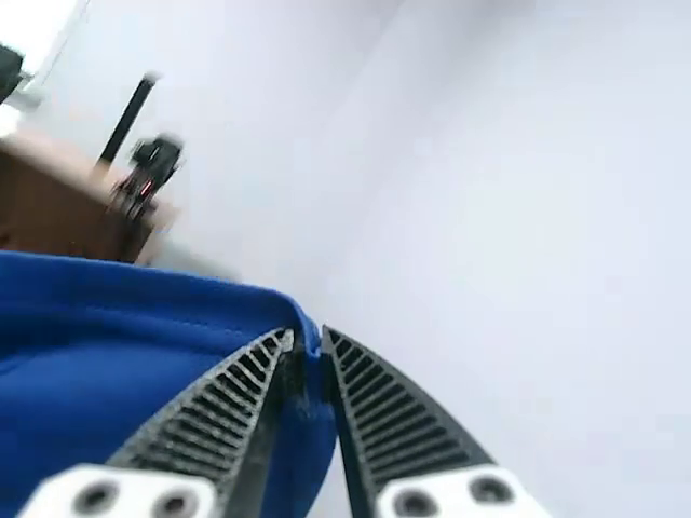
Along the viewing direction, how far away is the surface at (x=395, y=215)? ~4.2 ft
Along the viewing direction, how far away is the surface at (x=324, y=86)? ~6.0 ft
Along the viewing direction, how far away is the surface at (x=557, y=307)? ~2.5 ft
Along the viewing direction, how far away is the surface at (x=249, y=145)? ~5.8 ft
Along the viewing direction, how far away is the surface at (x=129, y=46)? ~5.6 ft
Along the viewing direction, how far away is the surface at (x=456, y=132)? ~4.0 ft
